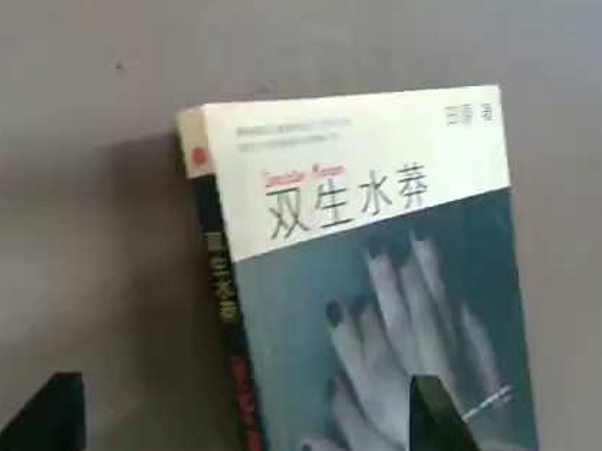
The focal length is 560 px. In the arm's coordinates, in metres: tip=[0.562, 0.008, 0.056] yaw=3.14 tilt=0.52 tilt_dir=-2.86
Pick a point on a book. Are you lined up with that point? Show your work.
Book: at (355, 213)
Spot straight below the gripper: (185, 341)
Error right in the picture ~ 0.058 m
Error up in the picture ~ 0.048 m
Picture right, in the arm's axes = (cos(yaw), sin(yaw)) = (cos(3.14), sin(3.14)) = (-1.000, 0.002)
Picture up, in the arm's axes = (-sin(yaw), cos(yaw)) = (-0.002, -1.000)
Move = error right * picture right + error up * picture up = 0.058 * (-1.000, 0.002) + 0.048 * (-0.002, -1.000) = (-0.058, -0.048) m
Target = tip + move = (0.562, 0.008) + (-0.058, -0.048) = (0.504, -0.040) m
Length of the move = sqrt((-0.058)**2 + (-0.048)**2) = 0.075 m
Lined up (within 0.02 m)? 0.075 >= 0.02, so no
